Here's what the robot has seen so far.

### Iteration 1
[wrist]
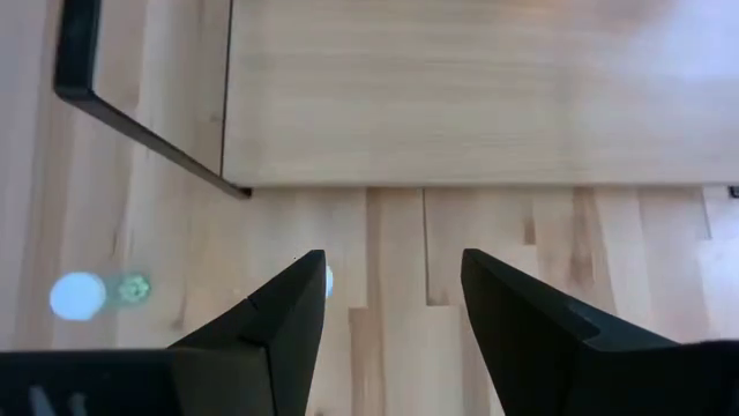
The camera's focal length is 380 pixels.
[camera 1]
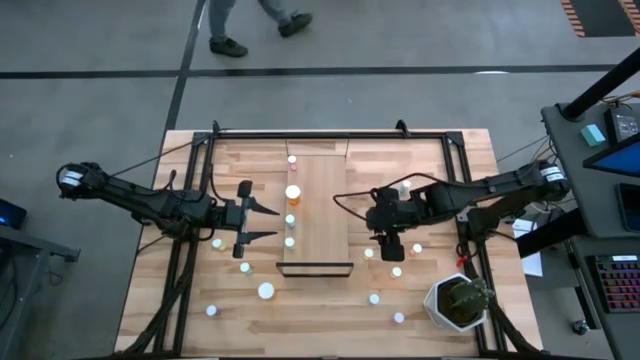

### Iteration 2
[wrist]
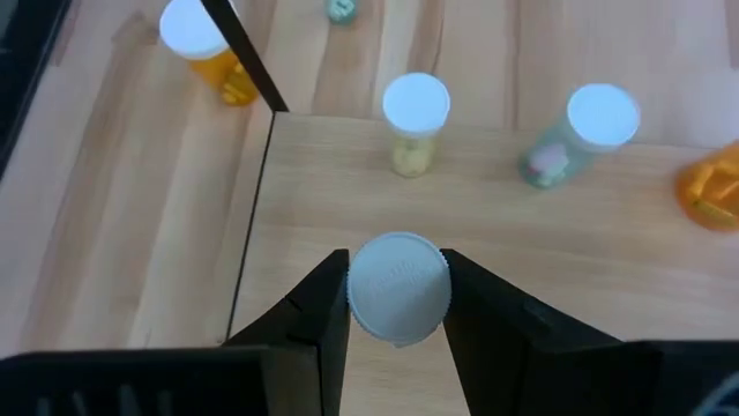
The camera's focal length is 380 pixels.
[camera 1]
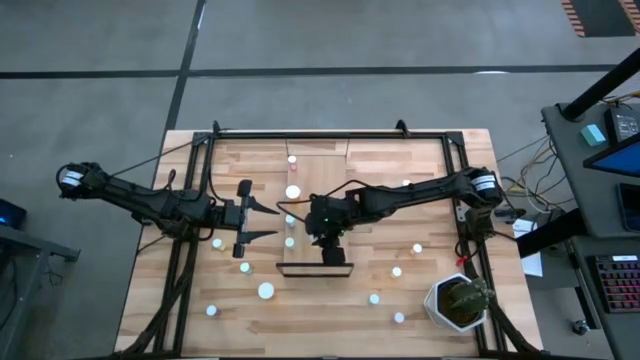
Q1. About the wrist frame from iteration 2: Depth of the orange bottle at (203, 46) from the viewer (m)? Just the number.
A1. 0.214

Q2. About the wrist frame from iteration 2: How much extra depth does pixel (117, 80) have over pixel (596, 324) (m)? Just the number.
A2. 0.108


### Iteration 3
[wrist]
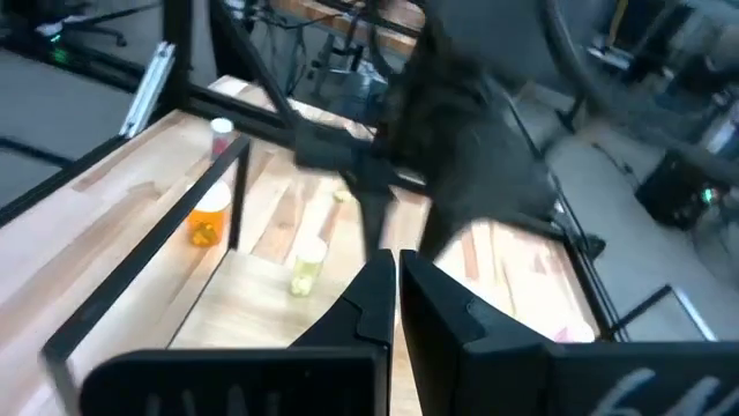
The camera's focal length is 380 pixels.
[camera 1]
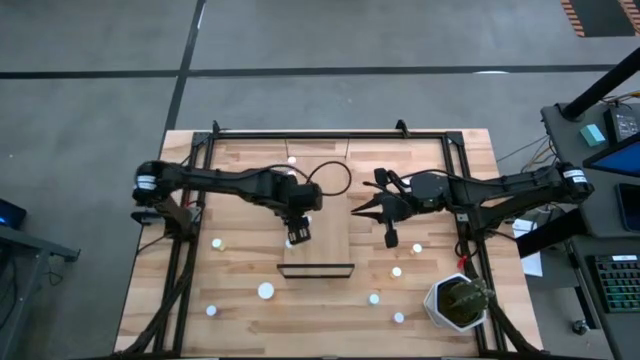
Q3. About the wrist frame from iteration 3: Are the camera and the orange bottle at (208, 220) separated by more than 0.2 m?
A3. Yes.

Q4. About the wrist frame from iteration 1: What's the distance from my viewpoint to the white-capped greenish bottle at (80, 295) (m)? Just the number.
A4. 0.211

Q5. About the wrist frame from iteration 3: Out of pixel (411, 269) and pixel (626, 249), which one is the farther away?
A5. pixel (626, 249)

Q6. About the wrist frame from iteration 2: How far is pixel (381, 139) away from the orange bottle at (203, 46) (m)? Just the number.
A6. 0.115

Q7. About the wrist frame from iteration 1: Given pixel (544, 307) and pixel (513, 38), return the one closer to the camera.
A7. pixel (544, 307)

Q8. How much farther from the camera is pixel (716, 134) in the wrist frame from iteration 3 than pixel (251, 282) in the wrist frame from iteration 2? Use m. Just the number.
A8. 2.989

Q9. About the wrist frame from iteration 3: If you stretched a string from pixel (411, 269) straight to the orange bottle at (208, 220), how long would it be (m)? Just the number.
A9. 0.371

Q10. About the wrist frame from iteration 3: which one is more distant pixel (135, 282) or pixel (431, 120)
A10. pixel (135, 282)

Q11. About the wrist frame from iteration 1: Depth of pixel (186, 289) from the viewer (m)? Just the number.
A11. 0.272

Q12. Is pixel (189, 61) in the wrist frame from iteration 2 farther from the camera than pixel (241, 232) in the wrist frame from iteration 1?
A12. No.

